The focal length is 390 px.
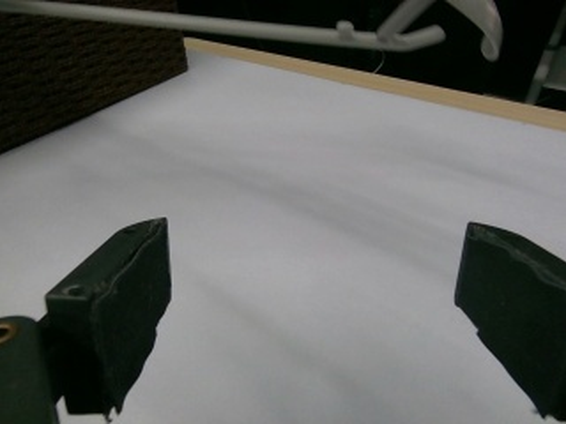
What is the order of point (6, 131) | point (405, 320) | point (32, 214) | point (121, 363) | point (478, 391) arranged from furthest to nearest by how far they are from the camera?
point (6, 131) > point (32, 214) > point (405, 320) > point (478, 391) > point (121, 363)

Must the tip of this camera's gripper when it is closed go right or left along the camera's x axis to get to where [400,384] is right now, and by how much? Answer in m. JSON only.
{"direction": "right", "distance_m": 0.051}

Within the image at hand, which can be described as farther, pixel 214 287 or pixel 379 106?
pixel 379 106

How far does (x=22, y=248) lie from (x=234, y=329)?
179 millimetres

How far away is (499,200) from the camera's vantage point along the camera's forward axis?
287 millimetres

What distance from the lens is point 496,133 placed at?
358 mm

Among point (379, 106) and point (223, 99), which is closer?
point (379, 106)

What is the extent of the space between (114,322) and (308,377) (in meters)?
0.15

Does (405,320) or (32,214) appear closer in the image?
(405,320)

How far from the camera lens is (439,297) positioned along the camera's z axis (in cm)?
22.4

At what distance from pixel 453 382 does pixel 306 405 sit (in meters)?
0.07

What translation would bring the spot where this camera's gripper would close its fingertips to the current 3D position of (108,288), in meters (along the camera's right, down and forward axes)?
(-0.037, 0.007, -0.046)

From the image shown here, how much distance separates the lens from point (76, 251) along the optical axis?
0.27 metres

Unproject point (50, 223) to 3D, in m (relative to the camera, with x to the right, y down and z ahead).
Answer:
(-0.182, 0.009, 0.296)

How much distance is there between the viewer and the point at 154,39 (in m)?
0.47

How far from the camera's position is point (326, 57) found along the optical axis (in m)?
1.47

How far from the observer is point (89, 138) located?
396mm

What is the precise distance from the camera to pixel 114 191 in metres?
0.32

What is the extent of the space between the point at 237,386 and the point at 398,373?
0.264 feet

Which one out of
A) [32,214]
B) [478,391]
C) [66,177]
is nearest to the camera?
[478,391]

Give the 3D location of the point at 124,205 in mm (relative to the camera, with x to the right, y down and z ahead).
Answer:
(-128, -5, 308)

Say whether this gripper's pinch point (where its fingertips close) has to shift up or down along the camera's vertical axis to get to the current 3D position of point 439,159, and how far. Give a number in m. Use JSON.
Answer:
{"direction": "up", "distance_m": 0.051}

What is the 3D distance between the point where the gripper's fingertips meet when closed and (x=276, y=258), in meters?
0.14

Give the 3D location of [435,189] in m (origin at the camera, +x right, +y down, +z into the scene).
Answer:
(0.119, -0.017, 0.301)

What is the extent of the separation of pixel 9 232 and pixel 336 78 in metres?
0.42

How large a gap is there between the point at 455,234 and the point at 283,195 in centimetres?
12.8

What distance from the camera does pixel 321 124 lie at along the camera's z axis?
390 millimetres
